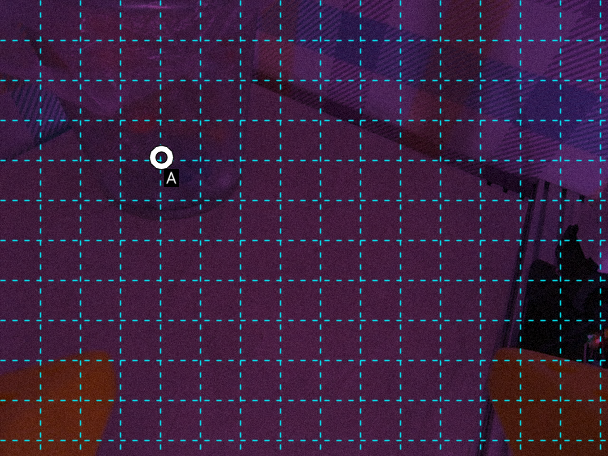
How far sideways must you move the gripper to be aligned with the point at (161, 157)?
Left: 6.3 inches.
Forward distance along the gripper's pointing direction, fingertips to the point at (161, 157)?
Roughly 14.1 inches.
